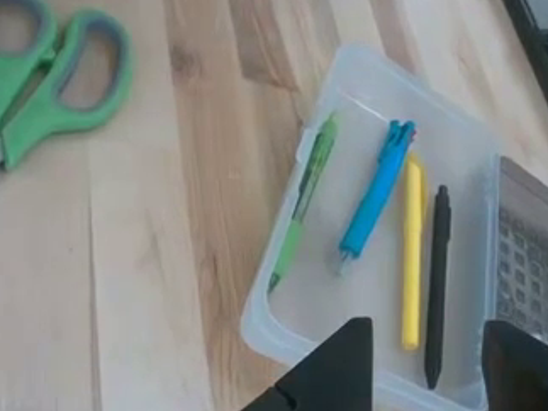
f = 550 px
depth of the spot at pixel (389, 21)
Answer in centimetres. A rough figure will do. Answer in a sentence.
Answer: The spot at pixel (389, 21) has a depth from the camera of 47cm.
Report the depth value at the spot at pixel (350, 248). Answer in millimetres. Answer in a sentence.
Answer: Looking through the camera, the spot at pixel (350, 248) is about 298mm away.
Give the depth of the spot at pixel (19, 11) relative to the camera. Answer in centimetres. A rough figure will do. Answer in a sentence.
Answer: The distance from the camera to the spot at pixel (19, 11) is 30cm.
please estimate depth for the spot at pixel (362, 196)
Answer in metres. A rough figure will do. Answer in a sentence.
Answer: The distance between the lens and the spot at pixel (362, 196) is 0.34m.
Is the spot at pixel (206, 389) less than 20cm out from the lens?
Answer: No
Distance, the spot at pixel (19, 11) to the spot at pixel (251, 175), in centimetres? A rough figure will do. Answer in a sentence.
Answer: The vector from the spot at pixel (19, 11) to the spot at pixel (251, 175) has a length of 13cm.
